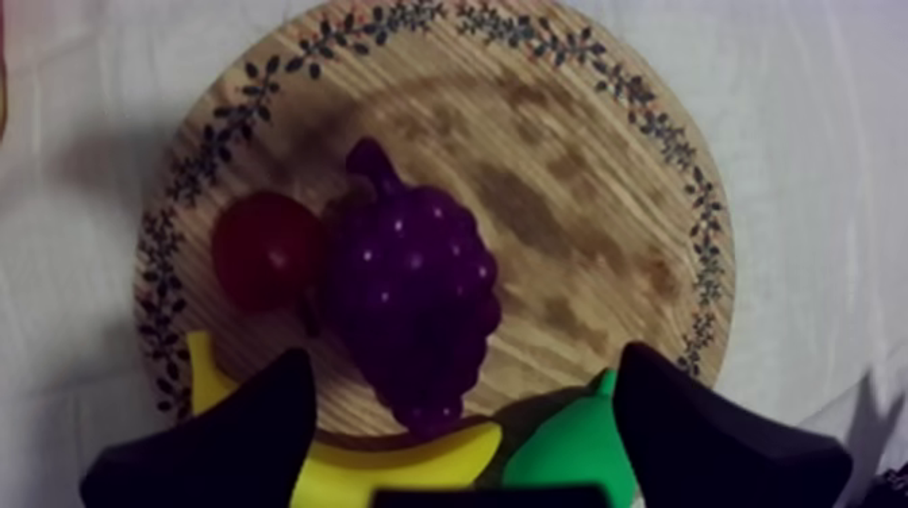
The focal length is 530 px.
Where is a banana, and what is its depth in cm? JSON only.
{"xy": [342, 474], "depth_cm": 21.4}
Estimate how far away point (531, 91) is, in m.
0.254
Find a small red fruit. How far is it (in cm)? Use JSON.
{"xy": [269, 237], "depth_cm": 19.7}
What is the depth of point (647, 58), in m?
0.273
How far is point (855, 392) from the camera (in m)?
0.343
